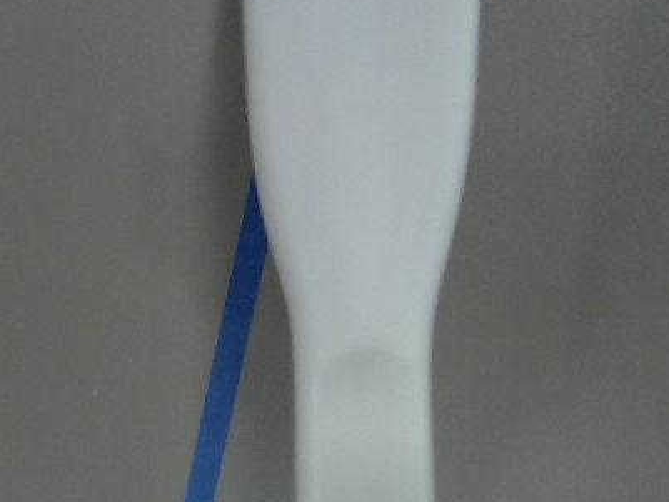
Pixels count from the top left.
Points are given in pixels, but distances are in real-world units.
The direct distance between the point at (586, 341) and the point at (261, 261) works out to 11 cm.
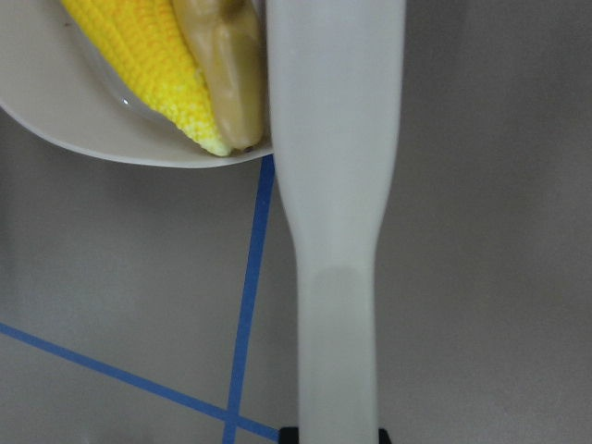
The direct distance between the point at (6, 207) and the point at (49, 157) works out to 7 cm.
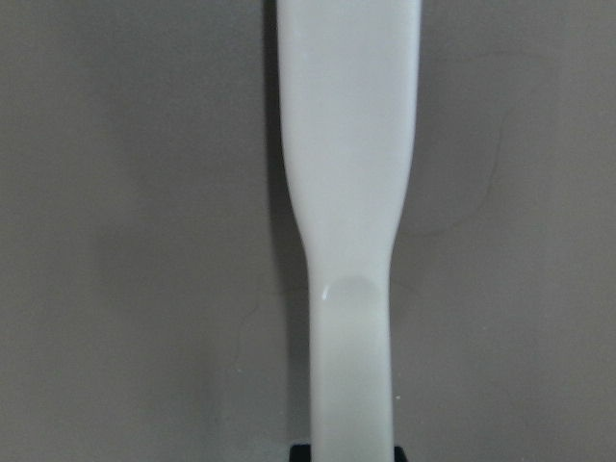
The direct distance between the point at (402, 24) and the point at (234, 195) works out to 9 cm.
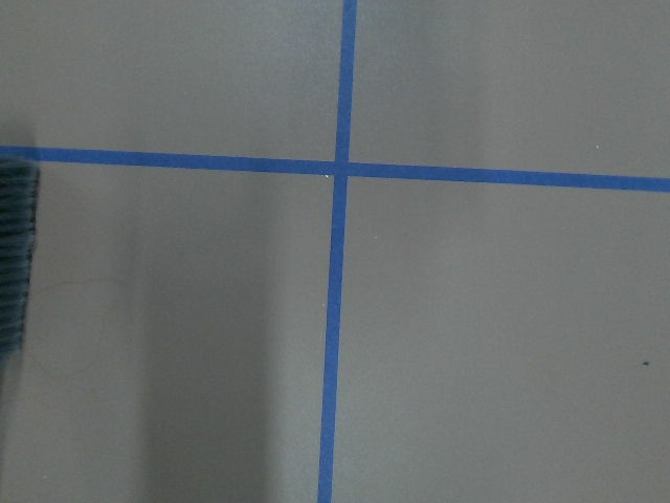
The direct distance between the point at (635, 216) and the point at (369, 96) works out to 21 cm.
